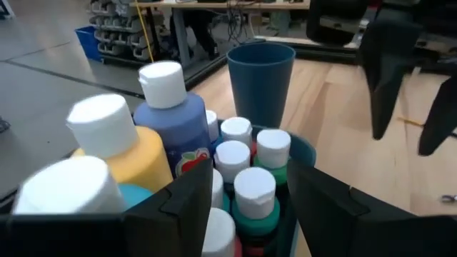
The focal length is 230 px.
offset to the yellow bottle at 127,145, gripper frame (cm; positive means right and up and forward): [-6.1, +1.0, +0.8]
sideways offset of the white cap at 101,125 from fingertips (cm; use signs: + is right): -6.7
